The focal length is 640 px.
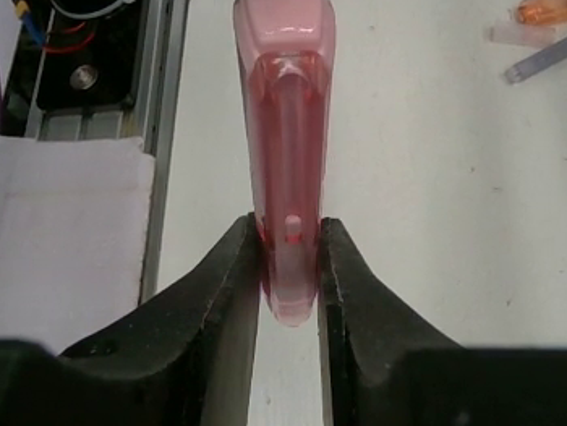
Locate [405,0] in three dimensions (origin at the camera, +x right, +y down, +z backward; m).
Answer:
(0.086, -0.149, -0.431)

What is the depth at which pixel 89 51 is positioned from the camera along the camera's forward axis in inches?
17.91

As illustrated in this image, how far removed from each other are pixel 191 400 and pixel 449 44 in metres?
0.39

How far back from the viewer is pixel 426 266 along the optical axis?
35.9cm

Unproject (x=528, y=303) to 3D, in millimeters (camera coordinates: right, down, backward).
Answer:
(133, 49, -341)

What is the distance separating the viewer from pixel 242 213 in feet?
1.29

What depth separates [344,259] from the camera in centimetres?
11.4

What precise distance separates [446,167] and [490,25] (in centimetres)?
11.1

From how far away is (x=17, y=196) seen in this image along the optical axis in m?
0.43

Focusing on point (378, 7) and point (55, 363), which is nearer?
point (55, 363)

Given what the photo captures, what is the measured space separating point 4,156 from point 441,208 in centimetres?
29.7

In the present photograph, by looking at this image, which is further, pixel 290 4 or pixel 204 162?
pixel 204 162

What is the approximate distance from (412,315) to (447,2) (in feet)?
1.25

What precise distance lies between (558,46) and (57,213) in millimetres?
340

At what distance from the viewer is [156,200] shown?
0.41 m

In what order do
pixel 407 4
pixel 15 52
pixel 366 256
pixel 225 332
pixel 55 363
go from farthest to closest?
pixel 15 52 > pixel 407 4 > pixel 366 256 > pixel 225 332 > pixel 55 363

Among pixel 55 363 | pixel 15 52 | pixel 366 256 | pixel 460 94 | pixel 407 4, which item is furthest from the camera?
pixel 15 52

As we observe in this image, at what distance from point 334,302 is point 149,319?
0.087ft

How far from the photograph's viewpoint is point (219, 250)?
4.76 inches

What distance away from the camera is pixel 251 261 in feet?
0.40

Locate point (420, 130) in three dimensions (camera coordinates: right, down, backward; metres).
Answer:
(0.086, -0.052, -0.392)

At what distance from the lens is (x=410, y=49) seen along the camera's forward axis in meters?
0.41

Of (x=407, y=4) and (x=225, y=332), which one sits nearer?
(x=225, y=332)
